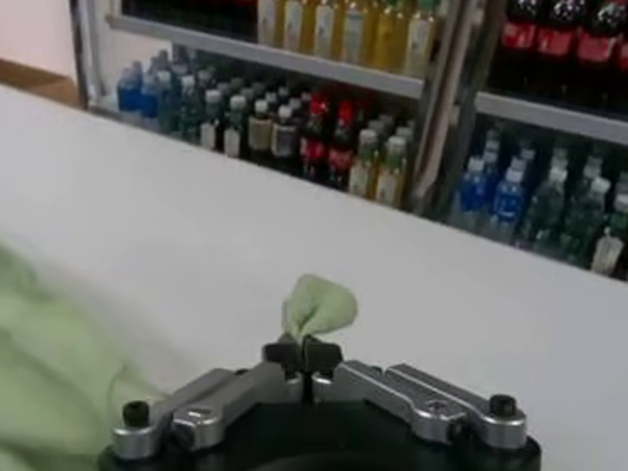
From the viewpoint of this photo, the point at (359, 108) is 135 cm away.
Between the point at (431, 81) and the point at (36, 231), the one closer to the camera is the point at (36, 231).
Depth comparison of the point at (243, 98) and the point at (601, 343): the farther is the point at (243, 98).
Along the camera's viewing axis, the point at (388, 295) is 45 cm out.
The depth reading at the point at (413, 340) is 41 cm.
